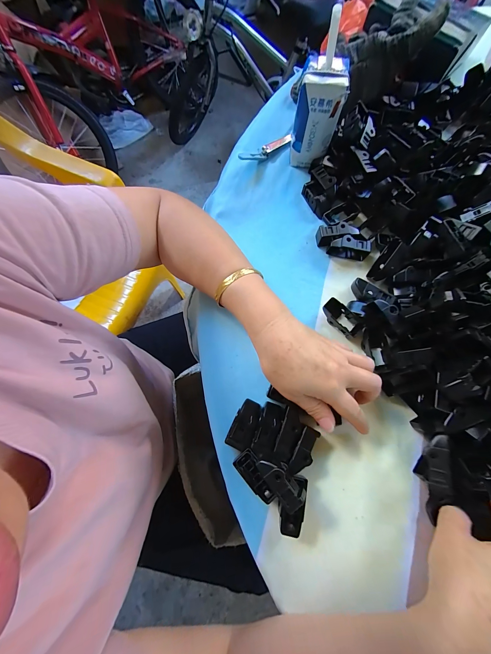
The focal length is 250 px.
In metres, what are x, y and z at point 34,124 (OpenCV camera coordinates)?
(-0.936, -0.902, 1.111)

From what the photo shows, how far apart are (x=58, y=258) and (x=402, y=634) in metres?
0.371

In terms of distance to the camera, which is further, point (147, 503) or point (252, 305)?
point (147, 503)

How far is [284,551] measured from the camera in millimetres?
242

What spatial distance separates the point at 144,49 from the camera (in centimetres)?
128.9

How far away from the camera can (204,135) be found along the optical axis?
149.5 centimetres

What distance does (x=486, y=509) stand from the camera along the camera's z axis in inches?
8.60

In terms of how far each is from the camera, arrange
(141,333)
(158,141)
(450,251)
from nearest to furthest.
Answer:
(450,251) → (141,333) → (158,141)

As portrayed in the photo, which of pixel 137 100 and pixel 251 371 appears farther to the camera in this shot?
pixel 137 100

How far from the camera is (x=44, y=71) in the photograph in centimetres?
106.3

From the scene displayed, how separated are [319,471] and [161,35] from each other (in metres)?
2.060

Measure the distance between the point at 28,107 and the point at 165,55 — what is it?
2.471 feet

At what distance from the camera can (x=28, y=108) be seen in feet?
3.490

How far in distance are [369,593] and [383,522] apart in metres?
0.057

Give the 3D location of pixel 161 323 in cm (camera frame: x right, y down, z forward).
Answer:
(-19.7, -0.8, 58.5)

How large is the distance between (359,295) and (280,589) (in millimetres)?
308

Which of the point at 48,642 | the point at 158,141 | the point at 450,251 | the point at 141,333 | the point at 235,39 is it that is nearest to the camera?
the point at 48,642

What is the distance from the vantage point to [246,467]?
245mm

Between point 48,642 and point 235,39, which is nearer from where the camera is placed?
point 48,642

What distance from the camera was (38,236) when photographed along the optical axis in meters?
0.180

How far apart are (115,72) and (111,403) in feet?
5.739

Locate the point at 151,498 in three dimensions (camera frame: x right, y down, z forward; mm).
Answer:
(-116, 212, 310)

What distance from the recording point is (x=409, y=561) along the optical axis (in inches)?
9.19
